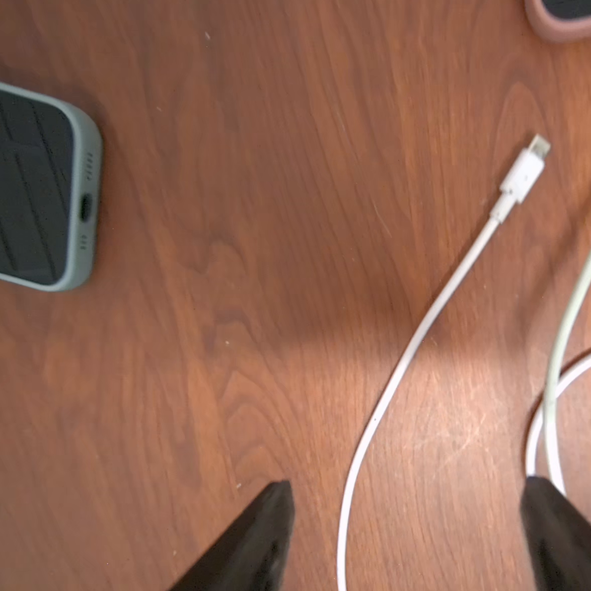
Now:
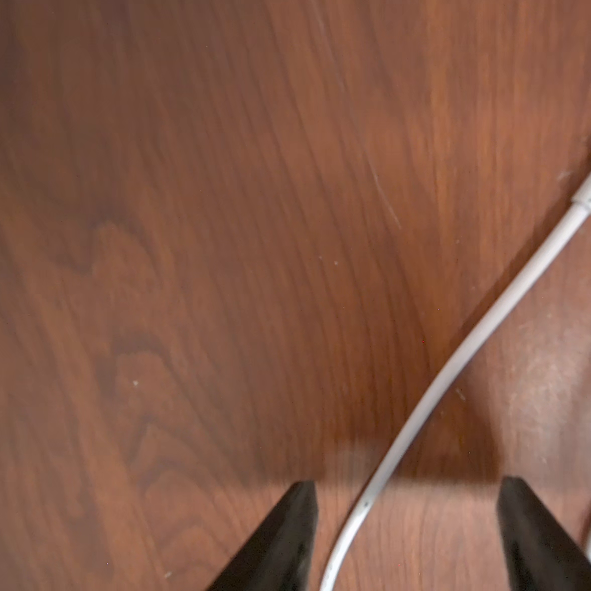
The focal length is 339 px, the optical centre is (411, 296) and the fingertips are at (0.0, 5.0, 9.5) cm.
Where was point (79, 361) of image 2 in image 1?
[193, 330]
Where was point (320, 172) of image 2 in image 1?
[344, 207]
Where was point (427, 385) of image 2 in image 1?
[412, 334]
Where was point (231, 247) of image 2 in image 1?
[291, 253]
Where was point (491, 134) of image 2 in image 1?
[441, 181]
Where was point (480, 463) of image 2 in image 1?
[450, 389]
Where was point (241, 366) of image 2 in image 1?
[295, 328]
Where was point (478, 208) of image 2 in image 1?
[436, 223]
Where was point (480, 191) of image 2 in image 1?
[437, 213]
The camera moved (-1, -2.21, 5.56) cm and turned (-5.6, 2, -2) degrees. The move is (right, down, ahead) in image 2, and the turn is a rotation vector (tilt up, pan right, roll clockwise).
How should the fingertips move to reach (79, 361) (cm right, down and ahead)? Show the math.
Same point in image 1: (193, 330)
Lens distortion: small
With the camera's turn undone = (193, 330) rotated by (5.6, -2, 2) degrees = (176, 289)
Parallax in x = 176 - 79 = 97 px
Pixels from centre = 176 - 411 = -235 px
Depth = (focal length * move right - pixels from centre * move ahead) / parallax = (339 * (-1) - (-235) * 5.56) / 97 = (-339 - (-1306.6)) / 97 = 967.6 / 97 = 10.0 cm
Right of the camera = (x - centre x) * depth / focal length = (79 - 411) * 10.0 / 339 = -9.8 cm
Down from the camera = (y - centre y) * depth / focal length = (361 - 296) * 10.0 / 339 = 1.9 cm
Offset = (right, down, depth) - fingertips = (-9.8, 1.9, 10.0) - (0.0, 5.0, 9.5) = (-9.8, -3.1, 0.5) cm
Would the fingertips close on that exact spot? no
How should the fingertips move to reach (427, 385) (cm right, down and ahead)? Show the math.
Same point in image 1: (412, 334)
Lens distortion: small
With the camera's turn undone = (412, 334) rotated by (5.6, -2, 2) degrees = (399, 301)
Parallax in y = 301 - 385 = -84 px
Pixels from centre = 301 - 296 = 5 px
Depth = (focal length * move down - pixels from centre * move ahead) / parallax = (339 * (-2.21) - 5 * 5.56) / (-84) = (-749.19 - 27.8) / (-84) = -776.99 / (-84) = 9.2 cm
Right of the camera = (x - centre x) * depth / focal length = (427 - 411) * 9.2 / 339 = 0.4 cm
Down from the camera = (y - centre y) * depth / focal length = (385 - 296) * 9.2 / 339 = 2.4 cm
Offset = (right, down, depth) - fingertips = (0.4, 2.4, 9.2) - (0.0, 5.0, 9.5) = (0.4, -2.6, -0.3) cm
Would the fingertips close on that exact spot? no
